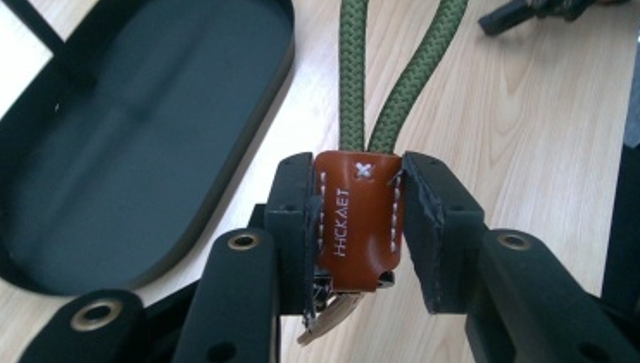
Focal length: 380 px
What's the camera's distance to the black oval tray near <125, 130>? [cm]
29.7 centimetres.
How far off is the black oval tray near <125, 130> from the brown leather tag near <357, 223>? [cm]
26.2 centimetres.
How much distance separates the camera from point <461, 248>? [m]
0.078 metres.
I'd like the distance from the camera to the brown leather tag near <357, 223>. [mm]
97 millimetres.
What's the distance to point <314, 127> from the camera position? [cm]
30.1 centimetres.
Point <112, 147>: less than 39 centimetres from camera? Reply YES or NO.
YES.
